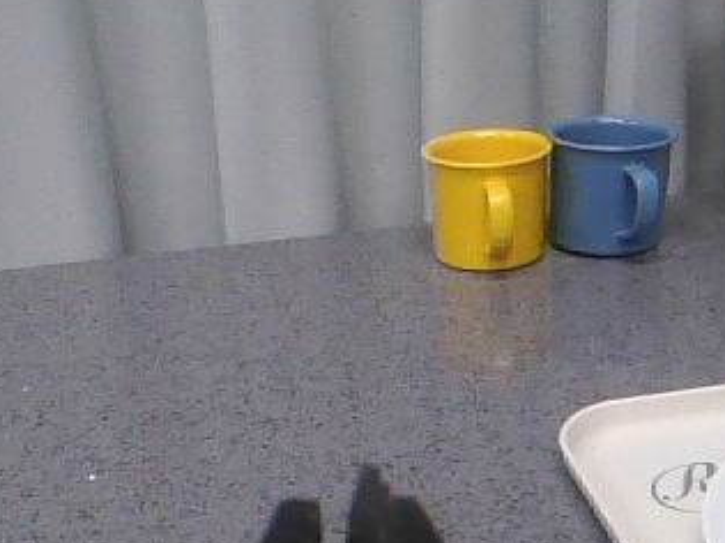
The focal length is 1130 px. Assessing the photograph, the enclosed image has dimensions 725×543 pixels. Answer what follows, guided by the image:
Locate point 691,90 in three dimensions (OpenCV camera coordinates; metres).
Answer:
(0.225, -0.123, 0.782)

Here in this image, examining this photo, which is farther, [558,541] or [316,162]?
[316,162]

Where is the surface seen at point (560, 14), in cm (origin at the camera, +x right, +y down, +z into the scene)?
(12.9, -16.7, 74.6)

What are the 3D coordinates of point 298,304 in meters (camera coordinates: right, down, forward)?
(-0.037, 0.019, 0.648)

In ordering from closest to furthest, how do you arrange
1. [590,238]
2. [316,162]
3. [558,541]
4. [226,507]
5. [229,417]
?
[558,541]
[226,507]
[229,417]
[590,238]
[316,162]

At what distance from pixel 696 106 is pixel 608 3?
10.3cm

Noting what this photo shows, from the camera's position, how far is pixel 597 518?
42.6cm

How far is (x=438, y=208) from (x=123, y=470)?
277 millimetres

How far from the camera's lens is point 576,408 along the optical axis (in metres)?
0.509

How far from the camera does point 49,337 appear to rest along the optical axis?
0.627m

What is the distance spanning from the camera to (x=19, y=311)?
2.176ft

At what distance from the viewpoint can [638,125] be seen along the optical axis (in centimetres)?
70.0

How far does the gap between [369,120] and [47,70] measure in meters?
0.205

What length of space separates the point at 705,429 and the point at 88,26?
43.9 centimetres

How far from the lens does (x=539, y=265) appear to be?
26.82 inches

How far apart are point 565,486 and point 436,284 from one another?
0.233 metres

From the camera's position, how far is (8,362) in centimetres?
59.7

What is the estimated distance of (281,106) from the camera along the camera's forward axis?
727 mm

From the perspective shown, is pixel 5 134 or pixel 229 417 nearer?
pixel 229 417

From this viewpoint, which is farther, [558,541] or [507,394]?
[507,394]

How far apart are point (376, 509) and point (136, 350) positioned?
50.0 cm

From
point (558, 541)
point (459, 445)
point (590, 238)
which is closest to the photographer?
point (558, 541)

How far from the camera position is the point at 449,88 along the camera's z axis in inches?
29.00
